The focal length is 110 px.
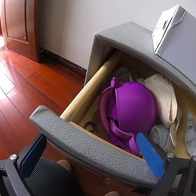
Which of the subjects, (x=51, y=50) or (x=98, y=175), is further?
(x=51, y=50)

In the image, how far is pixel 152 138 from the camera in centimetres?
19.3

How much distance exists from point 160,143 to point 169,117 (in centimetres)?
5.5

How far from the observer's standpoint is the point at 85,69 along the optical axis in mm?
888

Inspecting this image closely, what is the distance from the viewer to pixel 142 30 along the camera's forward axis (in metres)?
0.315

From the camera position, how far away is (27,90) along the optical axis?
737 millimetres

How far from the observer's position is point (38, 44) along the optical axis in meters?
0.814

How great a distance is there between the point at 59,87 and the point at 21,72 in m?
0.455

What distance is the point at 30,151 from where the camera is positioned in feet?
0.229

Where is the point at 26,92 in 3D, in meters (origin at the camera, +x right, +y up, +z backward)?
(-0.575, 0.052, -0.727)

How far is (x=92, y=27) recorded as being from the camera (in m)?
0.608

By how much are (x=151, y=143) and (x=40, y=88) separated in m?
0.870

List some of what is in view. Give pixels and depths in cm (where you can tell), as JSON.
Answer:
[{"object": "wooden drawer", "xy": [90, 89], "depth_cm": 17.3}, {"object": "grey padded nightstand", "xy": [135, 35], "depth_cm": 22.4}, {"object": "purple bra", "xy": [133, 109], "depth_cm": 16.7}, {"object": "beige bra", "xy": [166, 95], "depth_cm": 20.6}, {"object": "door", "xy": [18, 19]}]

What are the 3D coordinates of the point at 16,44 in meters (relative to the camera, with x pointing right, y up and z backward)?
(-0.951, 0.665, -0.872)

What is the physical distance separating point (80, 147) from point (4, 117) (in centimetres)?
83.8

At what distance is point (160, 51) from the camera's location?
0.537 feet

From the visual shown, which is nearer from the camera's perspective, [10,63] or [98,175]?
[98,175]

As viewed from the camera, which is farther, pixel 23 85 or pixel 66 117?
pixel 23 85
